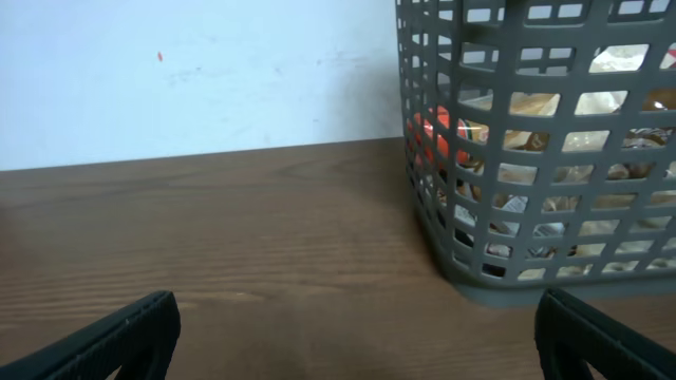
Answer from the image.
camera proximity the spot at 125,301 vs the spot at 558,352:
The spot at 558,352
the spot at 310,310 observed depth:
12.1in
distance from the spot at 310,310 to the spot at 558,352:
10.2in
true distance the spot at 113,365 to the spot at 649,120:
10.2in
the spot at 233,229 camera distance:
16.5in
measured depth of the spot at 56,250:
15.7in
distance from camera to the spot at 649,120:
7.3in
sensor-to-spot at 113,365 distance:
2.9in
